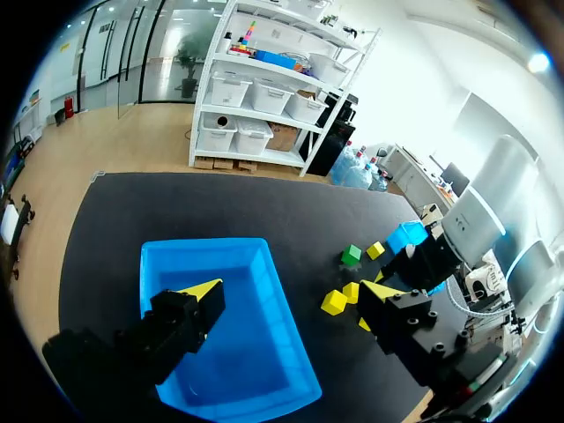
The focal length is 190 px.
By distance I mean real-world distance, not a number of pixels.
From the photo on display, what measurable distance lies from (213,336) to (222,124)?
1.391 metres

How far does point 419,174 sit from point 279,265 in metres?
3.172

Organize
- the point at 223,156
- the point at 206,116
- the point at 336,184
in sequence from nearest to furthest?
1. the point at 206,116
2. the point at 223,156
3. the point at 336,184

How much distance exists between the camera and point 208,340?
0.189 metres

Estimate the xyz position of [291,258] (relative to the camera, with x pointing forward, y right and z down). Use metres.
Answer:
(0.335, 0.001, 0.079)

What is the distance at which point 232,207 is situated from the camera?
0.357 metres

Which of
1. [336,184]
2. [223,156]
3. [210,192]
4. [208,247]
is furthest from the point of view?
[336,184]

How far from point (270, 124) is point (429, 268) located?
1.667 metres

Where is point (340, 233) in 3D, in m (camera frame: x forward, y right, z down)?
(0.434, 0.120, 0.045)

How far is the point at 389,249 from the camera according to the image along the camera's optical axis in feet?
1.561

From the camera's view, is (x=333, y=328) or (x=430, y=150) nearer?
(x=333, y=328)

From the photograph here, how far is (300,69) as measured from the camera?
1.145 meters

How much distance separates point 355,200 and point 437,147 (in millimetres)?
3531

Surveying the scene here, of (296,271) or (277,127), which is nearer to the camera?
(296,271)

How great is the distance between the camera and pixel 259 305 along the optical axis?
0.252m

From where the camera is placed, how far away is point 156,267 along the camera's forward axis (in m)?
0.207

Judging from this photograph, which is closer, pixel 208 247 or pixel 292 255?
pixel 208 247

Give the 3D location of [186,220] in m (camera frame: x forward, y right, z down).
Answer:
(0.296, -0.187, 0.010)

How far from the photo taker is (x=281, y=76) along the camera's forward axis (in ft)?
4.619

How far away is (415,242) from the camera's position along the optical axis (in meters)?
0.537

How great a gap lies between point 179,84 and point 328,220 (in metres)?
3.011

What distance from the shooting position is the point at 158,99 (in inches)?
74.18

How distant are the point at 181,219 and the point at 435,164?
372.7 centimetres
